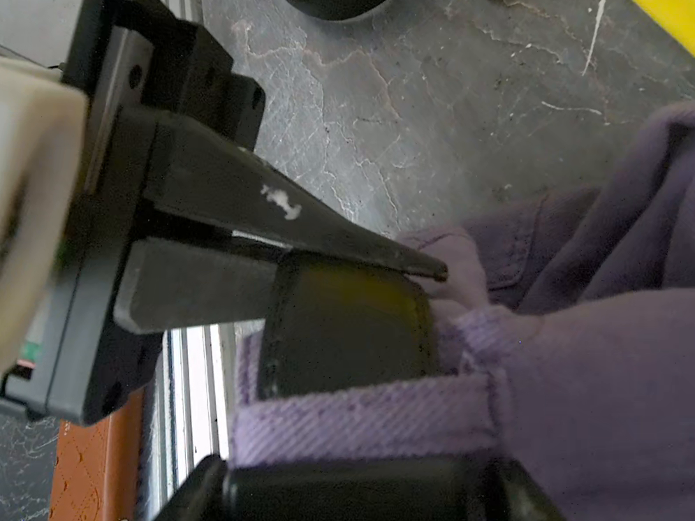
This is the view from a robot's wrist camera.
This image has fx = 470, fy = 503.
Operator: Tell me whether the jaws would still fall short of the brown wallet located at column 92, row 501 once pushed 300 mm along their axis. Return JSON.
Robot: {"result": false}
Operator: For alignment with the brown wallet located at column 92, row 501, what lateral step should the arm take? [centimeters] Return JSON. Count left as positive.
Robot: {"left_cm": 21.0}
